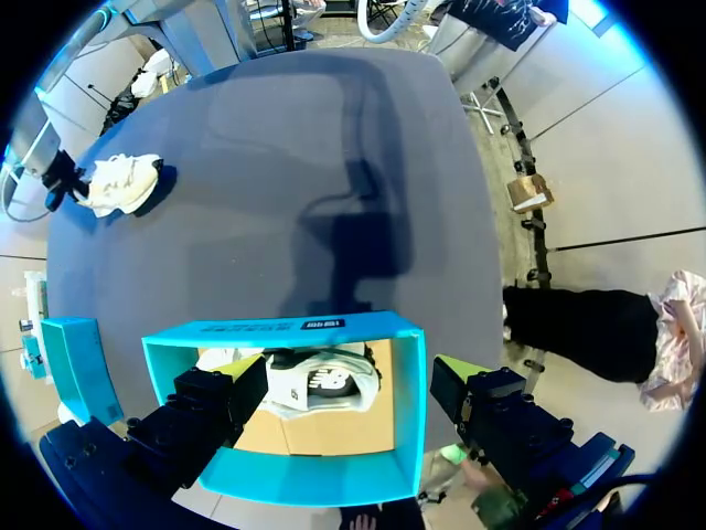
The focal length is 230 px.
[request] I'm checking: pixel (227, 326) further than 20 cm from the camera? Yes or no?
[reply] yes
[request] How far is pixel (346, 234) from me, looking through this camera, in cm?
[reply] Looks like 37.9 cm.
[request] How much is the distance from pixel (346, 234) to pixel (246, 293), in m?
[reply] Somewhere around 0.196 m.
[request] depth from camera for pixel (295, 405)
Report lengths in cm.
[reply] Approximately 25.2 cm.
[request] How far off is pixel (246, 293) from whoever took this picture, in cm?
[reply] 36.5 cm or so.
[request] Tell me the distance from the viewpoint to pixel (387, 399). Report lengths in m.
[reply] 0.368 m from the camera.
